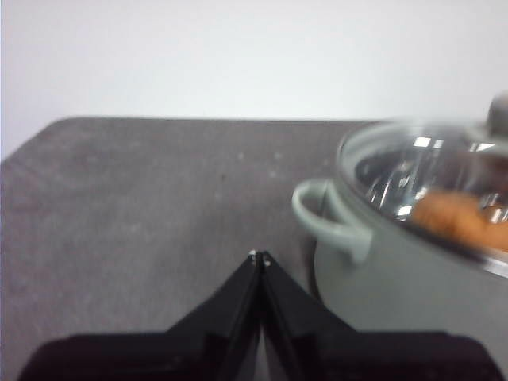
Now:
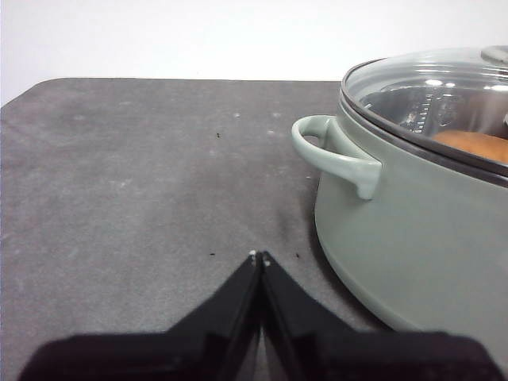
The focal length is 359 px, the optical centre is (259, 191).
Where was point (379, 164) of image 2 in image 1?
[370, 237]
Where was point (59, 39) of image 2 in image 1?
[73, 81]
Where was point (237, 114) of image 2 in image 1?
[241, 156]
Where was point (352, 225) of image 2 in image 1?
[346, 284]
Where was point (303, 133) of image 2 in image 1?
[302, 200]
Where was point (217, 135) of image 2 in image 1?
[222, 177]
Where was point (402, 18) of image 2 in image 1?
[397, 65]
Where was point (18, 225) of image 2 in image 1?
[36, 270]
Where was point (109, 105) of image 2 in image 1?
[120, 145]
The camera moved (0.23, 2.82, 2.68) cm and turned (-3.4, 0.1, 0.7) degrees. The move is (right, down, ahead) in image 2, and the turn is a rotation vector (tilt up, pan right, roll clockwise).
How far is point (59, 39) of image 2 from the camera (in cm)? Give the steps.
In image 1: (73, 81)
Lens distortion: small
With the camera's turn undone = (73, 81) rotated by (3.4, -0.1, -0.7) degrees = (67, 59)
Parallax in y = 59 − 39 = 20 px
Pixels from centre = 59 − 191 = -132 px
Depth = (focal length × move down − pixels from centre × move ahead) ÷ parallax = (359 × 2.82 − (-132) × 2.68) ÷ 20 = (1012.38 − (-353.76)) ÷ 20 = 1366.14 ÷ 20 = 68.3 cm
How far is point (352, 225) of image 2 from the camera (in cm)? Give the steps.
In image 1: (346, 284)
Lens distortion: small
With the camera's turn undone = (346, 284) rotated by (3.4, -0.1, -0.7) degrees = (345, 261)
Parallax in y = 261 − 225 = 36 px
Pixels from centre = 261 − 191 = 70 px
Depth = (focal length × move down − pixels from centre × move ahead) ÷ parallax = (359 × 2.82 − 70 × 2.68) ÷ 36 = (1012.38 − 187.6) ÷ 36 = 824.78 ÷ 36 = 22.9 cm
